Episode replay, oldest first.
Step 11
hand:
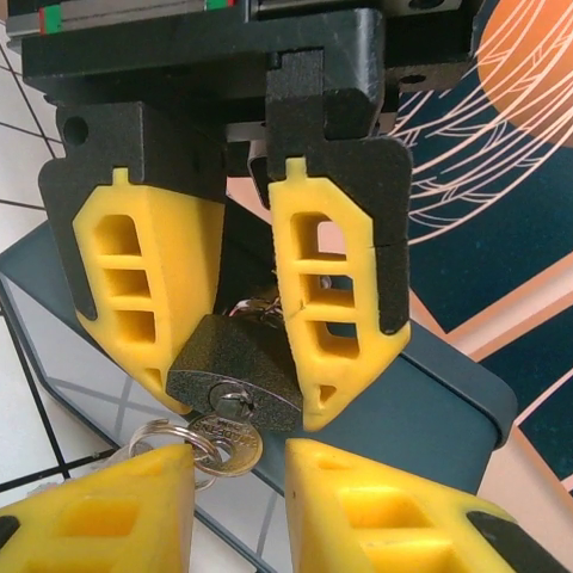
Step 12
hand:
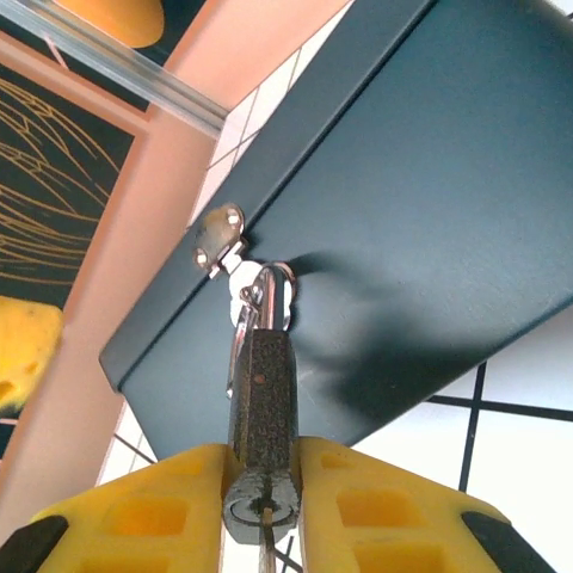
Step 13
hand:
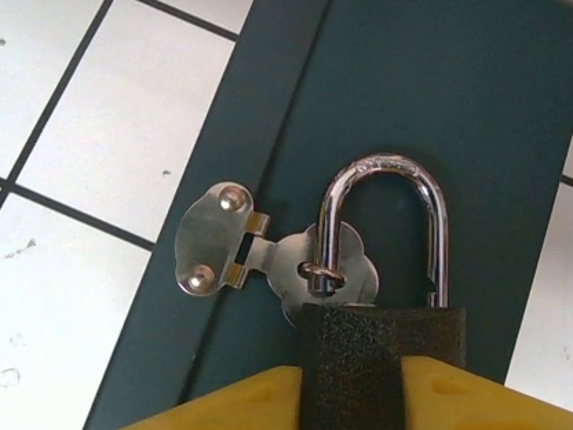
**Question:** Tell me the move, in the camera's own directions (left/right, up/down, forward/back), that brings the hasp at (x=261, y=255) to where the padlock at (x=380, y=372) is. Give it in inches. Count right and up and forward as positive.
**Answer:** [0.9, -0.7, -0.6]

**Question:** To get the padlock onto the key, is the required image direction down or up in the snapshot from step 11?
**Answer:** down

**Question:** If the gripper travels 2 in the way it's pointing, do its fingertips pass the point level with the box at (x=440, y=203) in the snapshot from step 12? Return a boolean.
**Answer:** True

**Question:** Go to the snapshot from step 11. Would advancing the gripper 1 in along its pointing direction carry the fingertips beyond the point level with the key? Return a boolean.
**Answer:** True

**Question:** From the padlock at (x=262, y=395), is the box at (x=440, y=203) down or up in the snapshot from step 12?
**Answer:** up

